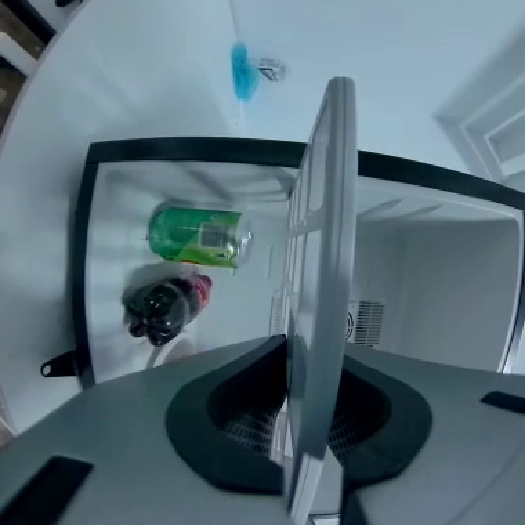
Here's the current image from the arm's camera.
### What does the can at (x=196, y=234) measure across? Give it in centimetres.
around 6 cm

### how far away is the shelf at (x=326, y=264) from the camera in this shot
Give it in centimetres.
around 6 cm

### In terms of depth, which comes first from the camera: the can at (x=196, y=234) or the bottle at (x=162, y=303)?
the bottle

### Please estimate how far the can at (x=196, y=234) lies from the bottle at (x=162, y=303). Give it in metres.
around 0.08 m

